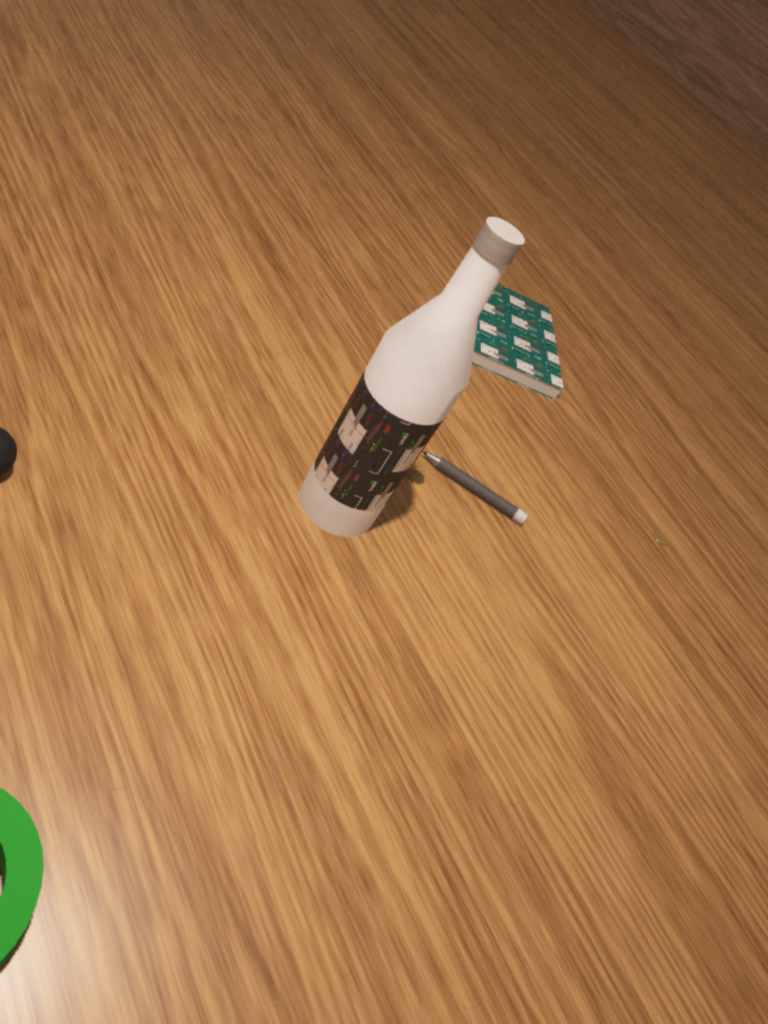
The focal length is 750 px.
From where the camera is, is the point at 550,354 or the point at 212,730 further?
the point at 550,354

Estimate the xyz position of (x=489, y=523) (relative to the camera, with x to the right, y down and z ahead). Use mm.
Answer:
(111, 12, 792)

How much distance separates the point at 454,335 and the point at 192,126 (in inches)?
28.75

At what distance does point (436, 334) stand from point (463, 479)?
276 mm

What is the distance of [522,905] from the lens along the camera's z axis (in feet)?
1.769

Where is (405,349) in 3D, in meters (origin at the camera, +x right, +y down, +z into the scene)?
(0.016, -0.120, 0.557)

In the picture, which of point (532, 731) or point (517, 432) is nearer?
point (532, 731)

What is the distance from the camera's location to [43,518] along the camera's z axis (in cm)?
56.7

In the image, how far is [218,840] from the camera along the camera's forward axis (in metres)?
0.478

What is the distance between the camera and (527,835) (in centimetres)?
57.7

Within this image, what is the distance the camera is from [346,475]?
2.088ft

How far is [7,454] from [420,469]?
0.400m

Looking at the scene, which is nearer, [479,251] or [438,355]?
[479,251]

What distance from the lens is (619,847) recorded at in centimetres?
60.7

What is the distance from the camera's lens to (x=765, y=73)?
282.2 cm

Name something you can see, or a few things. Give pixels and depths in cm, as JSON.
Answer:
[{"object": "marker", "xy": [477, 488], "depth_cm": 80.3}, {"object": "bottle", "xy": [405, 393], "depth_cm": 56.8}]

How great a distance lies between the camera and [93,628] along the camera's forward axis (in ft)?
1.739

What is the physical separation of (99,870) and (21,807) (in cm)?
6.0
